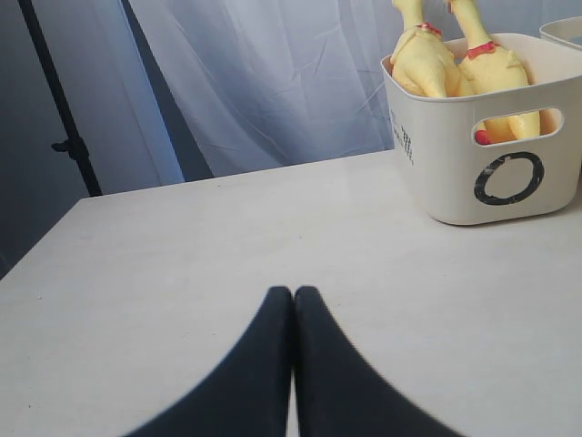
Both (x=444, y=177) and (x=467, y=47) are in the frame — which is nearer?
(x=444, y=177)

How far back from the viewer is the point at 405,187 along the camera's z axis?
569mm

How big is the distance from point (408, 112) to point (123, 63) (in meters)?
0.775

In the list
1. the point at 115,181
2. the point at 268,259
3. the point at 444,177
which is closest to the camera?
the point at 444,177

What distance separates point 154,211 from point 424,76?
408 mm

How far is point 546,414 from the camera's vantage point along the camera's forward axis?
28.2 cm

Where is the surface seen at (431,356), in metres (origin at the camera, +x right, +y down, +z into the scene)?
(0.106, 0.118, 0.337)

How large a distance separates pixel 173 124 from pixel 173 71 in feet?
0.438

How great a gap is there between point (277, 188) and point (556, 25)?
0.421m

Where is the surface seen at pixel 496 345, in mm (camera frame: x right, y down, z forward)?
(153, 109, 334)

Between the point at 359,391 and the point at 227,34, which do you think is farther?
the point at 227,34

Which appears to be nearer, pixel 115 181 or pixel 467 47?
pixel 467 47

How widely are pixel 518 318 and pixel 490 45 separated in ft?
1.141

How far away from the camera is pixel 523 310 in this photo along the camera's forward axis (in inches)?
14.11

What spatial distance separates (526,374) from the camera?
309 millimetres

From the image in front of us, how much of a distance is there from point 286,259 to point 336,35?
44.4 centimetres

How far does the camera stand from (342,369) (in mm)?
77

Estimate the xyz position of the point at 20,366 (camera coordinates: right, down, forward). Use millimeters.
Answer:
(-248, 155, 416)

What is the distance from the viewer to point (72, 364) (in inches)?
15.96

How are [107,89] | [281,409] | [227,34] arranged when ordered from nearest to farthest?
1. [281,409]
2. [227,34]
3. [107,89]

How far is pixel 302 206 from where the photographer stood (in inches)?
22.83

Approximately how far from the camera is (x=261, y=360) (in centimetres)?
8.0

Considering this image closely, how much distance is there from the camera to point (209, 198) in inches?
25.91
